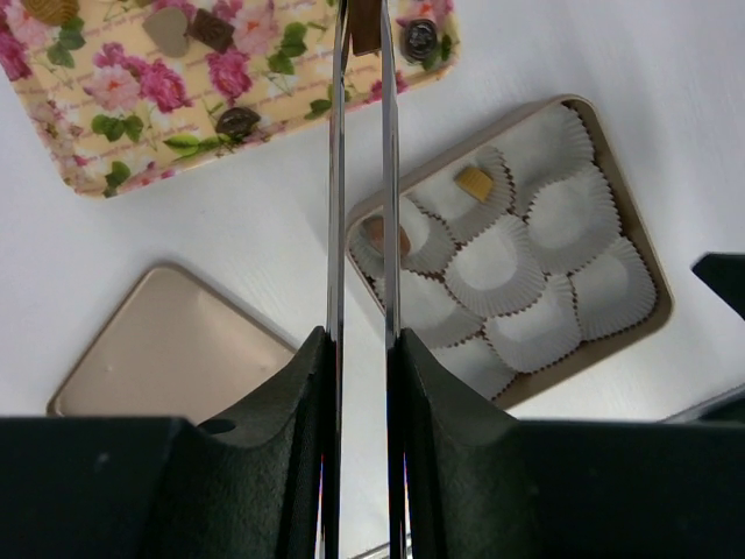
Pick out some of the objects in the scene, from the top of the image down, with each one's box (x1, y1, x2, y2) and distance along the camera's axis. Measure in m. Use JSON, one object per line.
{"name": "floral tray", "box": [0, 0, 459, 197], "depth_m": 0.322}
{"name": "heart shaped chocolate", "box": [142, 7, 189, 58], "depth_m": 0.293}
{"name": "caramel colored chocolate", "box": [189, 8, 235, 54], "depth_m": 0.293}
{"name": "dark round chocolate", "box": [403, 19, 439, 62], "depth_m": 0.303}
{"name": "white paper cup", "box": [492, 105, 594, 215], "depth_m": 0.333}
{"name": "dark oval chocolate", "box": [215, 107, 261, 137], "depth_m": 0.319}
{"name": "white paper cup", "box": [410, 147, 513, 242], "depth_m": 0.349}
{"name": "white paper cup", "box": [528, 164, 620, 274], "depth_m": 0.356}
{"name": "caramel colored chocolate", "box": [455, 167, 494, 203], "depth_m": 0.330}
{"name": "white paper cup", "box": [350, 197, 455, 278], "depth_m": 0.343}
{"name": "white paper cup", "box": [445, 215, 545, 318], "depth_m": 0.365}
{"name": "caramel colored chocolate", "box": [362, 217, 411, 259], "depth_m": 0.337}
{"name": "white paper cup", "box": [572, 238, 657, 341], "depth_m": 0.366}
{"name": "white paper cup", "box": [376, 270, 482, 348], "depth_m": 0.354}
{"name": "white paper cup", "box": [485, 276, 582, 373], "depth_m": 0.382}

